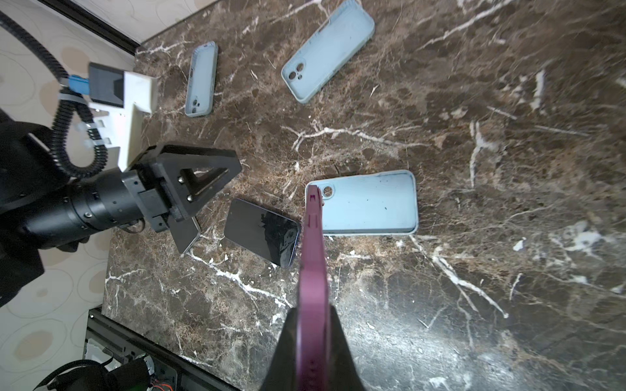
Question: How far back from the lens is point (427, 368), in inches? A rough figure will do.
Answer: 10 inches

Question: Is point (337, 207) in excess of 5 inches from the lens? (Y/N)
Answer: Y

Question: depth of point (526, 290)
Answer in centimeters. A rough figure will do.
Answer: 21 centimeters

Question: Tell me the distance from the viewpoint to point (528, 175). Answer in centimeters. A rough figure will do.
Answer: 22 centimeters

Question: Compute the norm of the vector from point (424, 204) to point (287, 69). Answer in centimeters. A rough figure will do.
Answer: 30 centimeters

